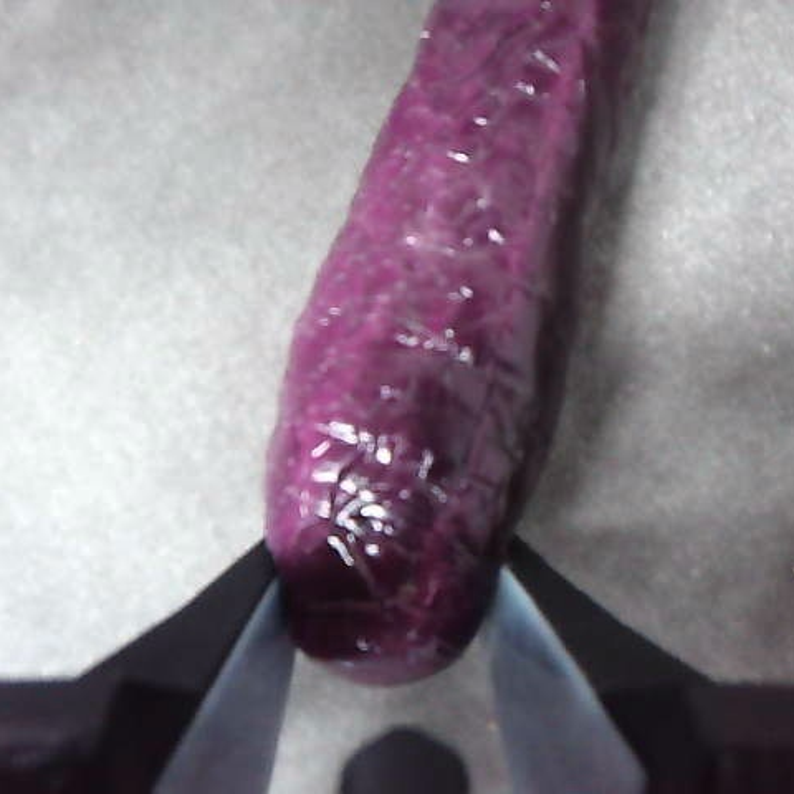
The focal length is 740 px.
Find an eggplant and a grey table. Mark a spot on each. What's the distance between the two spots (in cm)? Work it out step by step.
Eggplant: at (430, 348), depth ~ 10.2 cm
Grey table: at (52, 298), depth ~ 15.0 cm
Gap in the image plane ~ 7.5 cm
Depth gap = 15.0 - 10.2 = 4.8 cm
Distance = sqrt(gap in the image plane**2 + depth gap**2) = sqrt(7.5**2 + 4.8**2) = 8.9 cm
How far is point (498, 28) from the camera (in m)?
0.114
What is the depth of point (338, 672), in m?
0.106
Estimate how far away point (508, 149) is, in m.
0.109
